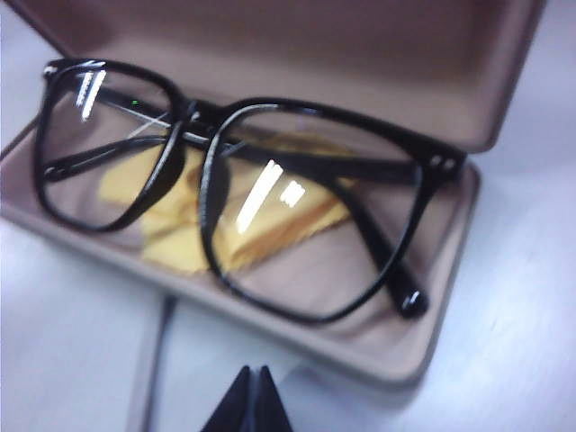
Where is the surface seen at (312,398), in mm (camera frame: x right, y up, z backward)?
(5, -47, -105)

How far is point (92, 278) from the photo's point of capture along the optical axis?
0.14 metres

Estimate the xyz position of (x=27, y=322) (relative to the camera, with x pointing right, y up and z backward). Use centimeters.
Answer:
(-8.9, -3.6, -13.8)

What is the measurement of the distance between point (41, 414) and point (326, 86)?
0.412ft

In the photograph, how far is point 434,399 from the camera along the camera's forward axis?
0.326 feet

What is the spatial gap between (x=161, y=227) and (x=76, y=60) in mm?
64

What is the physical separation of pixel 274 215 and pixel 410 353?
0.05 metres

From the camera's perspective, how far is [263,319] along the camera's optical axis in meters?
0.11

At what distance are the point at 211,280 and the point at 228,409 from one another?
0.04m

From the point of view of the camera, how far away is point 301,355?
112mm

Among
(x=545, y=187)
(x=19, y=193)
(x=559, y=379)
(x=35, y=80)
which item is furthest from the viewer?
(x=35, y=80)

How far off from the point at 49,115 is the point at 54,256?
0.169ft

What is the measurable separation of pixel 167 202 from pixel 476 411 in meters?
0.10

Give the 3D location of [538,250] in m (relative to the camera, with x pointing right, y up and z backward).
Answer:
(0.068, -0.010, -0.113)

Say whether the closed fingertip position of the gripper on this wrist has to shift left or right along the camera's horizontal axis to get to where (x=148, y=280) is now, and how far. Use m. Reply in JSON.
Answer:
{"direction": "left", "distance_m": 0.039}

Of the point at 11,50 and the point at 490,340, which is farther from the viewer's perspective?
the point at 11,50

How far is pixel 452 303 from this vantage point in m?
0.11

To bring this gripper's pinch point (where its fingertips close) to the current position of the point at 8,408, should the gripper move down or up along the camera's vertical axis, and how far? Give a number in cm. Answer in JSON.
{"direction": "down", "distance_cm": 2.1}

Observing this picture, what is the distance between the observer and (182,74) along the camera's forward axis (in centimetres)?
13.4

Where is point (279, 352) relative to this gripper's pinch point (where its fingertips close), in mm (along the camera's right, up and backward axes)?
(5, -1, -18)

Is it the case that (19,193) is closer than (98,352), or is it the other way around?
(98,352)

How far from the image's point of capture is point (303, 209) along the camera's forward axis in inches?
4.69

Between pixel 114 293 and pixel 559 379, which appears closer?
pixel 559 379

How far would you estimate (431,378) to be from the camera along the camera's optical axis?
0.10 meters

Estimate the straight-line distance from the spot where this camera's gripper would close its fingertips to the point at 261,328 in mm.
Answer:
23

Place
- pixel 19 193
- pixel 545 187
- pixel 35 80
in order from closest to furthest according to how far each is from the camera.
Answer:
pixel 545 187
pixel 19 193
pixel 35 80

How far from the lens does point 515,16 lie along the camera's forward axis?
77 mm
